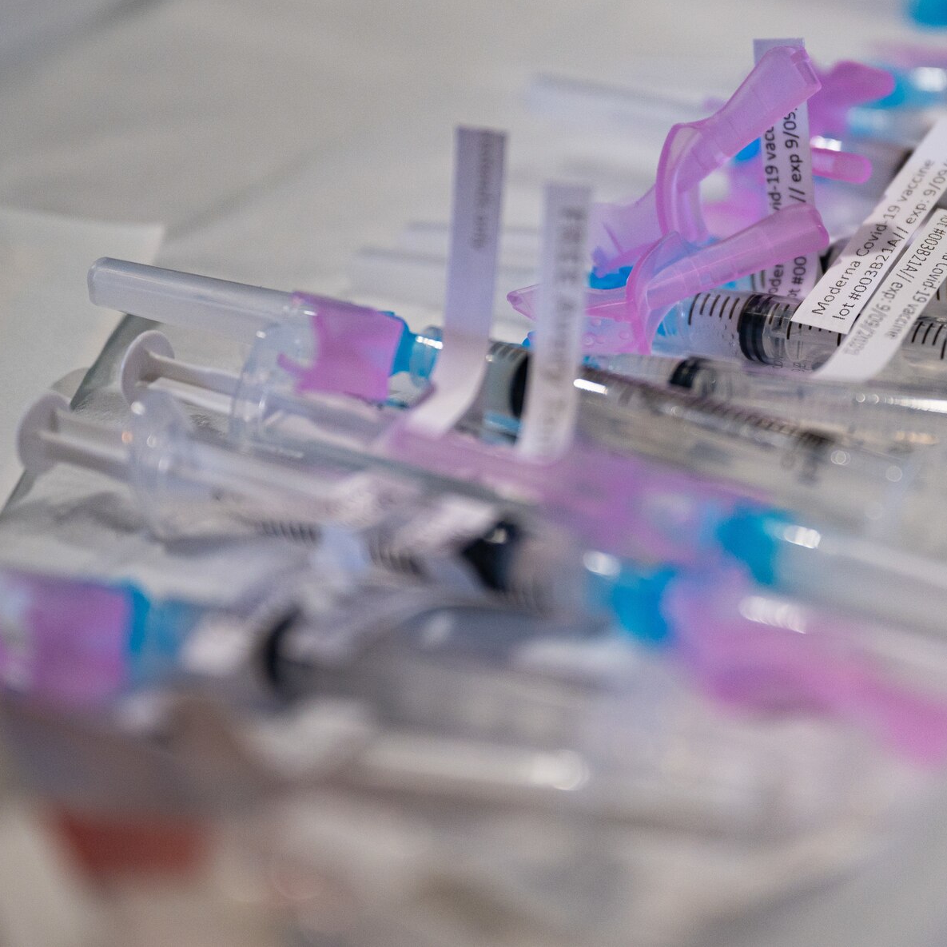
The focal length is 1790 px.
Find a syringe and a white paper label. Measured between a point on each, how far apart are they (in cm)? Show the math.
Syringe: pixel (681, 517), depth ≈ 20.2 cm
White paper label: pixel (465, 280), depth ≈ 21.6 cm
Gap across the image ≈ 3.8 cm
Depth gap = 21.6 - 20.2 = 1.4 cm
Distance = sqrt(gap across the image^2 + depth gap^2) = sqrt(3.8^2 + 1.4^2) = 4.0 cm
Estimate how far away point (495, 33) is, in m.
0.38
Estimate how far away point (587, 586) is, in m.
0.20
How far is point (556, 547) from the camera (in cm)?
19.9
